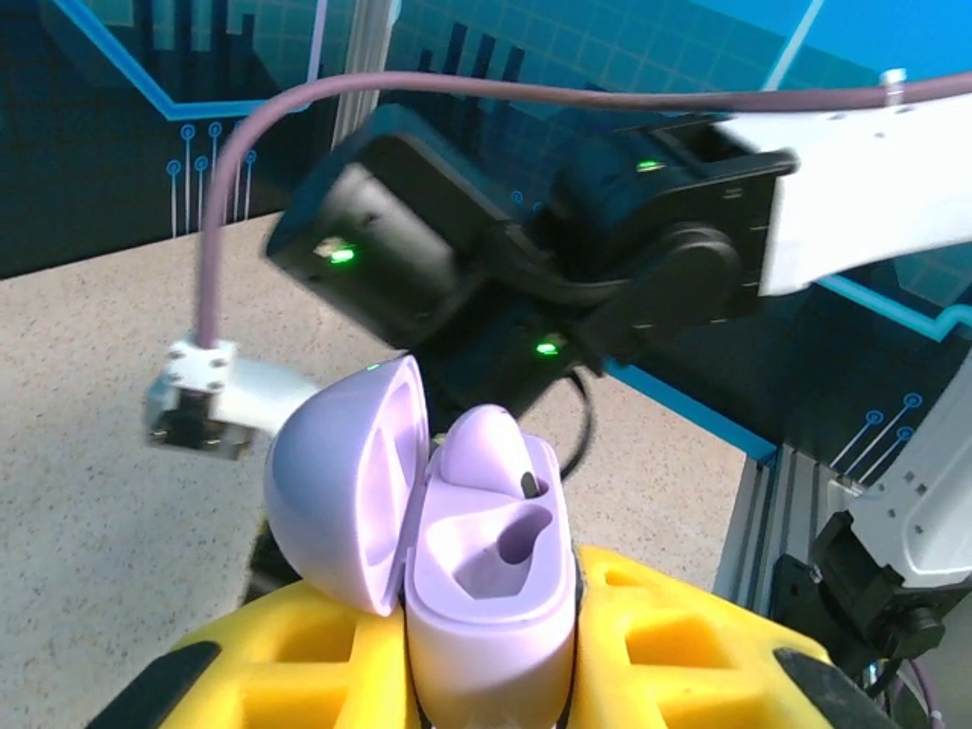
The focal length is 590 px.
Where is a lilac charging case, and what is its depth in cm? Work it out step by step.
Position in the image: (380, 523)
Edge pixels: (320, 393), (570, 673)
Size in pixels = sqrt((570 - 320)**2 + (673 - 393)**2) = 375 px
Real size ~ 4.5 cm
Depth = focal length * real size / size in pixels = 590 * 4.5 / 375 = 7.1 cm
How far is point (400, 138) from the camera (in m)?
0.177
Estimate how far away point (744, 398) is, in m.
0.758
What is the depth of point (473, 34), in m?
0.749
